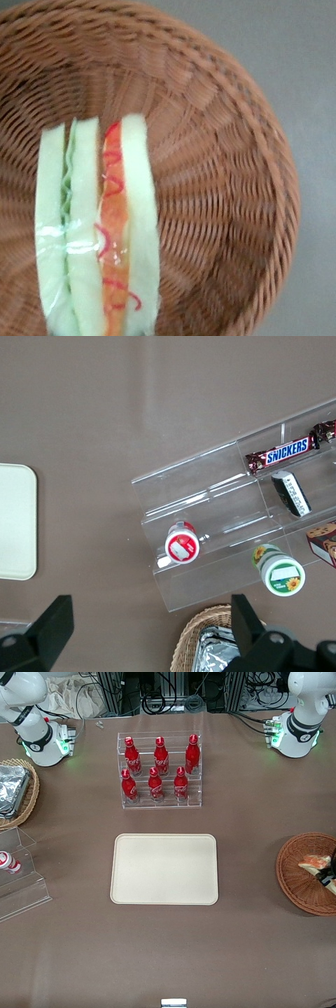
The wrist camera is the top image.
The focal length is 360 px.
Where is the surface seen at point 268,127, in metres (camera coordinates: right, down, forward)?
(0.062, -0.025, 0.224)

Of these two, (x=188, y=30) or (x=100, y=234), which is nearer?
(x=100, y=234)

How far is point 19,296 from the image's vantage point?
301mm

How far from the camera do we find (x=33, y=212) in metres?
0.285

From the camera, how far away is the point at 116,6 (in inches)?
8.29

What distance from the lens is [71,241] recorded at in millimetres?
132

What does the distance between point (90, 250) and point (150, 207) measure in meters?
0.029

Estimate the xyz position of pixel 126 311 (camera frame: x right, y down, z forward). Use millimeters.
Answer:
(-15, 52, 124)

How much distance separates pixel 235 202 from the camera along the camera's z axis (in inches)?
10.89

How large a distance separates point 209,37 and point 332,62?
91 mm

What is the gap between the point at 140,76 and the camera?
10.11 inches

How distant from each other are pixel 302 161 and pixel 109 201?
19.3cm

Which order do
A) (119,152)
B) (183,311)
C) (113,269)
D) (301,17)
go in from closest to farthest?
(113,269) < (119,152) < (301,17) < (183,311)

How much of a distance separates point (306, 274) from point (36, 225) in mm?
250

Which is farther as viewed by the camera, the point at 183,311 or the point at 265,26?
the point at 183,311

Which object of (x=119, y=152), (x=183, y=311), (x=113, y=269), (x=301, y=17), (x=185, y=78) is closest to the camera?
(x=113, y=269)

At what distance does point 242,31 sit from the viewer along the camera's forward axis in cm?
26.3

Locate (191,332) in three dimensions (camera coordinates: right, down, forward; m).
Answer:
(0.018, 0.132, 0.278)

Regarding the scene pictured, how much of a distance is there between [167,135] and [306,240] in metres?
0.147

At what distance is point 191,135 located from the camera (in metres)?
0.265

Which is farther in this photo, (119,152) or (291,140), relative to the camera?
(291,140)

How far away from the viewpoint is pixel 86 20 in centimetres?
21.7

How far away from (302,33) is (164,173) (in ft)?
0.462
